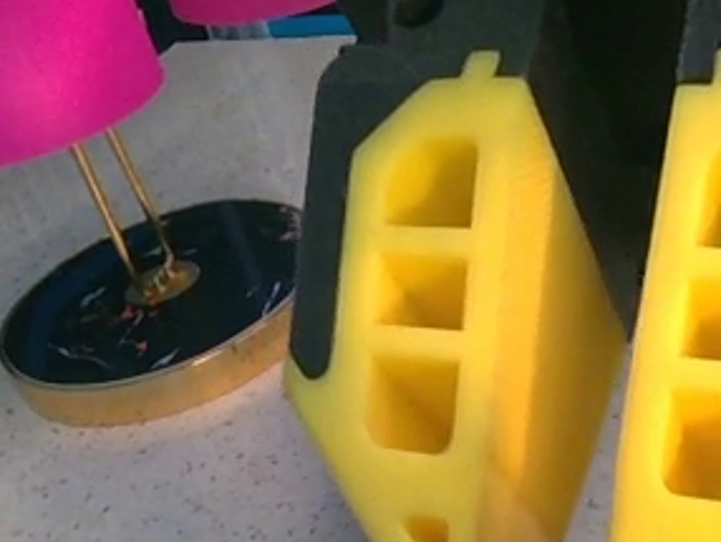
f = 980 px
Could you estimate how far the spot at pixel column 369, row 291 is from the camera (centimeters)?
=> Estimated at 10.8 centimeters.
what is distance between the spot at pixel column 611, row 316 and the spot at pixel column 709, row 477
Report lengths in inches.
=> Looks like 1.6 inches.
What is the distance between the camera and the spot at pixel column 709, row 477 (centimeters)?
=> Roughly 9.5 centimeters.
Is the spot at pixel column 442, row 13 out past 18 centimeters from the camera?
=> nope
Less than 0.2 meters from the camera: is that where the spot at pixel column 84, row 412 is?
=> nope
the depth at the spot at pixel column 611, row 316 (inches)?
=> About 5.3 inches from the camera.
